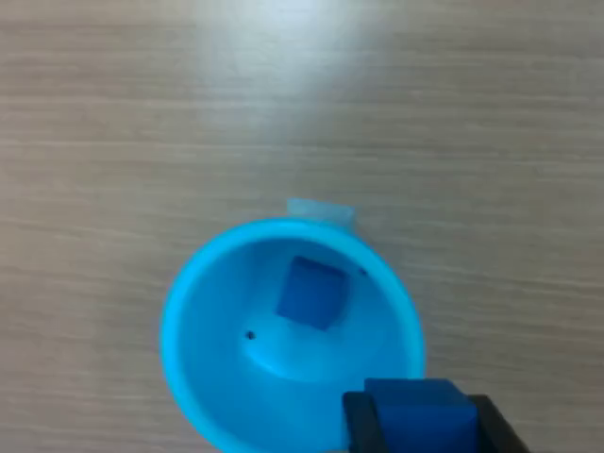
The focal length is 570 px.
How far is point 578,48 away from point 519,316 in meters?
0.125

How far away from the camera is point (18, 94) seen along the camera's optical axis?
0.962 feet

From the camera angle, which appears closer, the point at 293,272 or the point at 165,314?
the point at 165,314

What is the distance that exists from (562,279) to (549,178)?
0.158 ft

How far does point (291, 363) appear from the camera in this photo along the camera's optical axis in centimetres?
29.0

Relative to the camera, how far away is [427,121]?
27.1 centimetres

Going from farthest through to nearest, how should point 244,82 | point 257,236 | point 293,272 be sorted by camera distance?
point 244,82, point 293,272, point 257,236

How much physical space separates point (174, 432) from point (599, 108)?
264 millimetres

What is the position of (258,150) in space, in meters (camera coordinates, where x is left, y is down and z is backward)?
(0.021, -0.038, -0.283)

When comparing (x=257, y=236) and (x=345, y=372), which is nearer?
(x=257, y=236)

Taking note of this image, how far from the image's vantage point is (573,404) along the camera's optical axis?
0.283 m

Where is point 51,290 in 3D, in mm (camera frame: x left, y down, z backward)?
(132, 33, -307)

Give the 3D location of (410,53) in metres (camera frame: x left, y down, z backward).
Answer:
(-0.050, -0.081, -0.267)

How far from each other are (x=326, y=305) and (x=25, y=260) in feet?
0.541

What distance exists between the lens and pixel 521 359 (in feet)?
0.926

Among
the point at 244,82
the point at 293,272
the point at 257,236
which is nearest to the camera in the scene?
the point at 257,236

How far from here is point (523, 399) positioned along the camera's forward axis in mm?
285

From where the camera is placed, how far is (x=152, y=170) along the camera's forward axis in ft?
0.954

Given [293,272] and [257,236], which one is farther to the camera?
[293,272]

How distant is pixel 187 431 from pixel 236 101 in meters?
0.175

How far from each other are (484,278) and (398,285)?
0.088 metres

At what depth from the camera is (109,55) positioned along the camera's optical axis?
0.285 m

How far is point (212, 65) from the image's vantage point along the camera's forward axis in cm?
27.9
